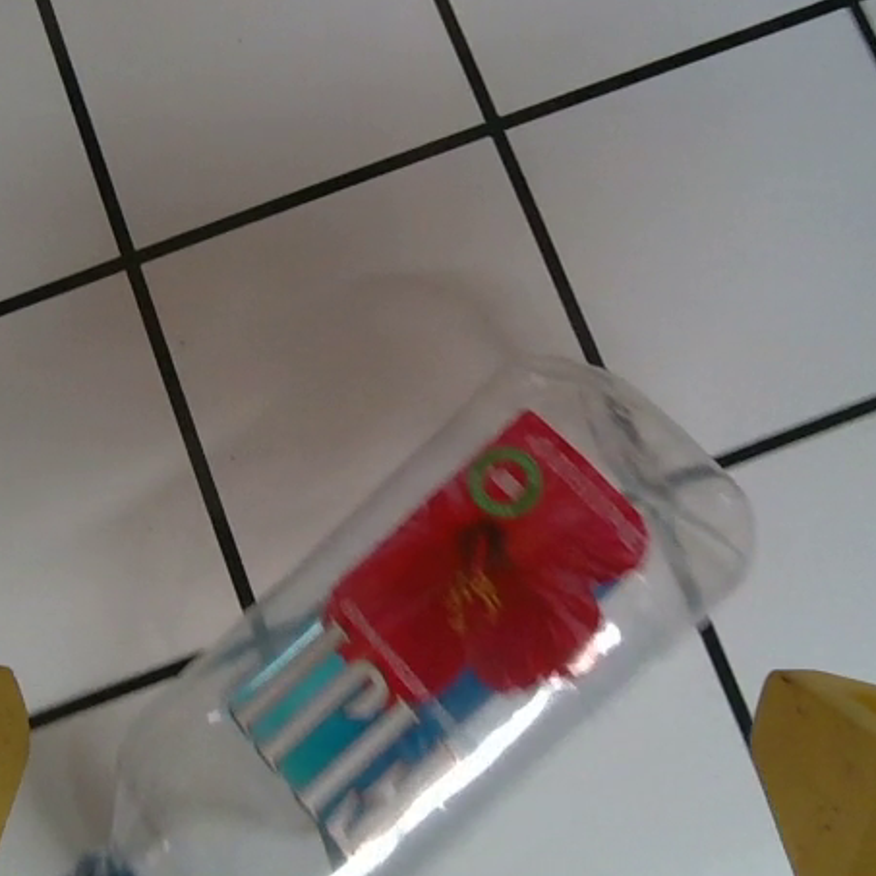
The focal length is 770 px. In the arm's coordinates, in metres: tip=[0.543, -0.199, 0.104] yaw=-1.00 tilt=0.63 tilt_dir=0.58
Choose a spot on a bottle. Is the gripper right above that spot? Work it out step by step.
Bottle: at (559, 534)
Where the gripper would land: (388, 667)
Gap right in the picture ~ 0.029 m
Gap up in the picture ~ 0.023 m
Picture right, in the arm's axes = (cos(yaw), sin(yaw)) = (cos(-1.00), sin(-1.00)) = (0.540, -0.841)
Picture up, in the arm's axes = (-sin(yaw), cos(yaw)) = (0.841, 0.540)
Move = gap right * picture right + gap up * picture up = 0.029 * (0.540, -0.841) + 0.023 * (0.841, 0.540) = (0.035, -0.012) m
Goal = tip + move = (0.543, -0.199) + (0.035, -0.012) = (0.578, -0.211) m
Distance to move = sqrt(0.035**2 + (-0.012)**2) = 0.037 m
Lined up (within 0.02 m)? 0.037 >= 0.02, so no
